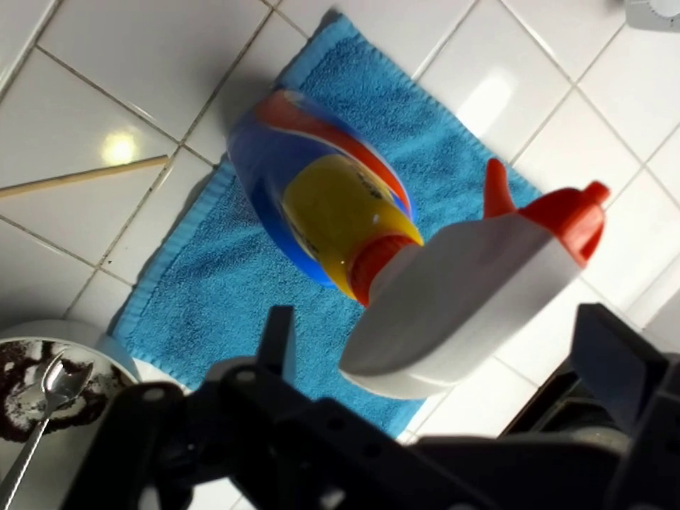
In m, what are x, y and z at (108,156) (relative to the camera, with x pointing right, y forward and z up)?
(-0.159, 0.356, 0.067)

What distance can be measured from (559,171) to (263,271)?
0.268 meters

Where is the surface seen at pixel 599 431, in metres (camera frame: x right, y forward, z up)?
(0.239, 0.479, -0.163)

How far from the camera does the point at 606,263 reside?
1.641 feet

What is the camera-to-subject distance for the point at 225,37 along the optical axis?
347 millimetres

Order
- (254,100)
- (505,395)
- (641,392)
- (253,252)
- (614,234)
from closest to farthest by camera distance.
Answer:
(641,392)
(254,100)
(253,252)
(614,234)
(505,395)

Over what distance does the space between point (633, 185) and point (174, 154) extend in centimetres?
39.9

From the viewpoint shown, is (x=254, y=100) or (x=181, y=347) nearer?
(x=254, y=100)

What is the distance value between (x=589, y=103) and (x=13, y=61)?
0.424 metres

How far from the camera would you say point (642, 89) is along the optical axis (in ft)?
1.443

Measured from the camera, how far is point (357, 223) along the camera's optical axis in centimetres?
21.1

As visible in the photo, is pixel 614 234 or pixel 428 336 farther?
pixel 614 234

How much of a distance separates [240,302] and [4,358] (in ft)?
0.566

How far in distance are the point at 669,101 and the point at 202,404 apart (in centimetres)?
48.9

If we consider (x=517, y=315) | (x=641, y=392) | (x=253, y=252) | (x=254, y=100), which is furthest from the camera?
(x=253, y=252)

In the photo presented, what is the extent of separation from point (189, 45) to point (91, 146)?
3.73 inches

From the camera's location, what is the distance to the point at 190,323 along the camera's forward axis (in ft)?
1.331

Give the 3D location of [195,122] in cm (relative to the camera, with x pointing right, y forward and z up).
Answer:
(-10.1, 36.2, 9.2)

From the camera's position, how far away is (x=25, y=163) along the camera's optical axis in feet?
1.131

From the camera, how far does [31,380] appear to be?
1.271 ft

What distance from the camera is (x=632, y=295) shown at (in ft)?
1.720

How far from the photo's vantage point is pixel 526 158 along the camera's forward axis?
0.437 m

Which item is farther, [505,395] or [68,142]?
[505,395]
